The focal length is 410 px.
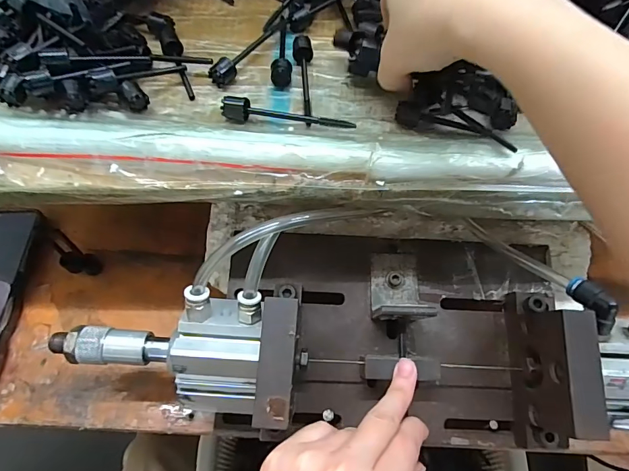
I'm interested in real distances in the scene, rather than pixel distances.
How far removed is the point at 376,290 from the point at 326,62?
0.586 feet

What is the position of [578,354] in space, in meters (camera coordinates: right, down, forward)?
(0.150, 0.067, 0.226)

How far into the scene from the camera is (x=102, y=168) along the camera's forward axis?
0.798 ft

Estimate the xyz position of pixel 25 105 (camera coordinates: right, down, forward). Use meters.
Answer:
(-0.182, -0.082, 0.261)

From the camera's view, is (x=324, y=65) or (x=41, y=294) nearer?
(x=324, y=65)

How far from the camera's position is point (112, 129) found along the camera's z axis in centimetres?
24.5

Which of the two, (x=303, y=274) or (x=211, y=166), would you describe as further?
(x=303, y=274)

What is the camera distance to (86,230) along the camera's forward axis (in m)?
0.38

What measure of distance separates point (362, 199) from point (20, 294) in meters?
0.30

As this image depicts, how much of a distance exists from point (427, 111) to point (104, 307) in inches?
11.90

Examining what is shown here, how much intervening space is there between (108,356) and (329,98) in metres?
0.23

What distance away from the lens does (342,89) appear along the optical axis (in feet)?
0.97

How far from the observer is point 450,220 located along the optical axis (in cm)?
33.6

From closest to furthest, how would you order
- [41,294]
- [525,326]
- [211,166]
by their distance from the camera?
[211,166], [525,326], [41,294]

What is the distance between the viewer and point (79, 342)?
25.5 centimetres

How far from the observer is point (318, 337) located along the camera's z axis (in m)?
0.30

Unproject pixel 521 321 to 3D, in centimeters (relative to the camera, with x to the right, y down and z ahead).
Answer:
(14.6, 6.0, 28.2)

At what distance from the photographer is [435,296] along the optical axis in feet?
1.00

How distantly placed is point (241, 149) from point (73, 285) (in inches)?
8.63

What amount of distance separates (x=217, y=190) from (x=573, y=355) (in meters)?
0.23

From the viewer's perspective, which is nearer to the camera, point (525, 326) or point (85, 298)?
point (525, 326)

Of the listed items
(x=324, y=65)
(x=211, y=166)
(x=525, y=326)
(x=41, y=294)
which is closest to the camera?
(x=211, y=166)

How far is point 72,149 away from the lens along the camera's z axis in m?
0.24
